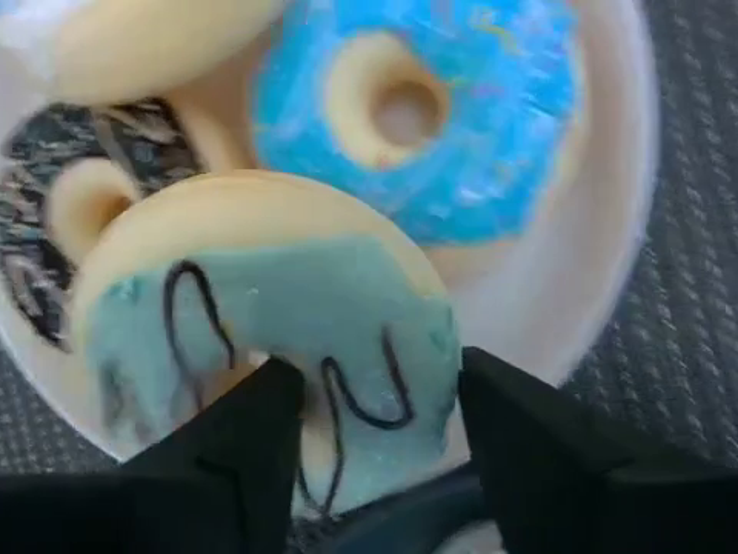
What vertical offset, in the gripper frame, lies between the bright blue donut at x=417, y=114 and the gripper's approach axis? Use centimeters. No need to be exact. Relative to where the jaws point in the wrist view, the bright blue donut at x=417, y=114 is 5 centimetres up.
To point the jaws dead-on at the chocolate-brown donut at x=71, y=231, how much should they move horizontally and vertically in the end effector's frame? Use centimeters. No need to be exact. In the gripper's frame, pointing the fingers straight at the chocolate-brown donut at x=71, y=231 calls for a shift of 8 centimetres to the left and 2 centimetres up.
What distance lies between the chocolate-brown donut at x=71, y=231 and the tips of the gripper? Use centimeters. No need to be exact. The chocolate-brown donut at x=71, y=231 lies roughly 9 centimetres from the fingertips.
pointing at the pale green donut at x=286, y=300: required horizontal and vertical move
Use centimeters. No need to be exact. For the TCP to aim directly at the pale green donut at x=286, y=300, the required in-plane correction is 2 centimetres to the left and 2 centimetres up.
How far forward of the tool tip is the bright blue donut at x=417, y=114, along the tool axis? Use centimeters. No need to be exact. For the fingertips to be even with the bright blue donut at x=417, y=114, the arm must advance 3 centimetres.
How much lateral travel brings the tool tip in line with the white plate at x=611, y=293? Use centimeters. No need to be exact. To line the gripper up with the white plate at x=611, y=293, it needs to move 5 centimetres to the right.
